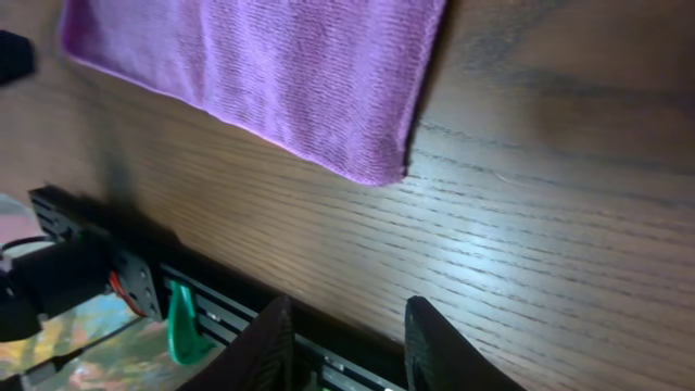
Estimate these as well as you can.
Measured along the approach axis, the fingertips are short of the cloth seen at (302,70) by 11 cm.
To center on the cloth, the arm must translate left.
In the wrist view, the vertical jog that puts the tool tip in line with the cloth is 5 cm up.
